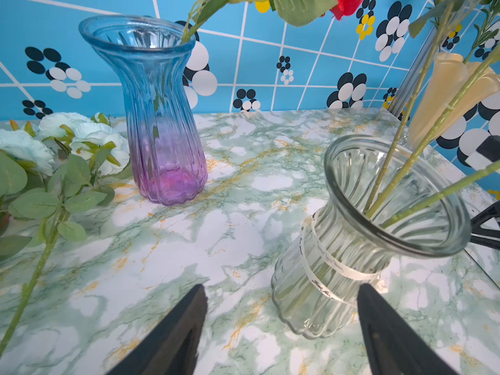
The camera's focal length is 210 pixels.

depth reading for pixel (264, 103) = 572 mm.
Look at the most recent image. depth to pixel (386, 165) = 161 mm.
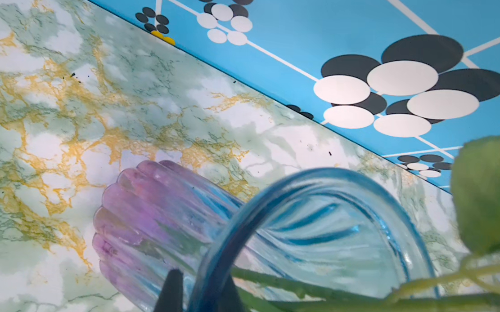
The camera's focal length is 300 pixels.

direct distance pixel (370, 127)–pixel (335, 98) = 73 mm.
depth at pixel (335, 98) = 365 mm.
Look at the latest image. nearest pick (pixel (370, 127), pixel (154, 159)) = Pixel (154, 159).
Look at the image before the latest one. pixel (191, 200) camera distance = 371 mm.
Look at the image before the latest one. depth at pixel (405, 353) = 64 mm.
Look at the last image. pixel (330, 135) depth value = 429 mm.
